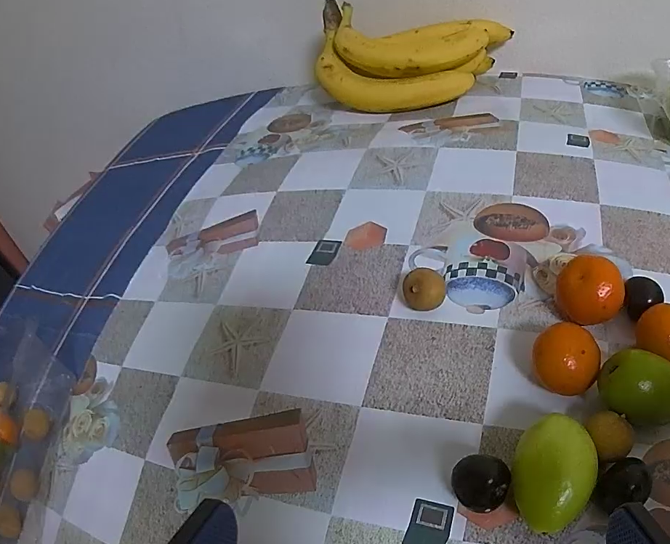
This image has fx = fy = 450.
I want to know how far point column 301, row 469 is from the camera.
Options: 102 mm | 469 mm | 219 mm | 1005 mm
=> 219 mm
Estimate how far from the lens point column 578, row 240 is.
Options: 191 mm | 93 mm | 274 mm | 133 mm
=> 274 mm
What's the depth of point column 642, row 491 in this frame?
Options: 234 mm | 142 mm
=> 142 mm
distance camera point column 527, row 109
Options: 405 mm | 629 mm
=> 405 mm
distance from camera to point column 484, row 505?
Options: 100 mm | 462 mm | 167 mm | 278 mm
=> 167 mm
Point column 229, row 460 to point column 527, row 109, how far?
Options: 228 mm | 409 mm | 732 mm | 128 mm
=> 409 mm
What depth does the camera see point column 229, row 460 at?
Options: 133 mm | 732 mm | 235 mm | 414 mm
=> 235 mm
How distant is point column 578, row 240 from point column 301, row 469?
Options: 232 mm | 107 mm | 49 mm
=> 232 mm
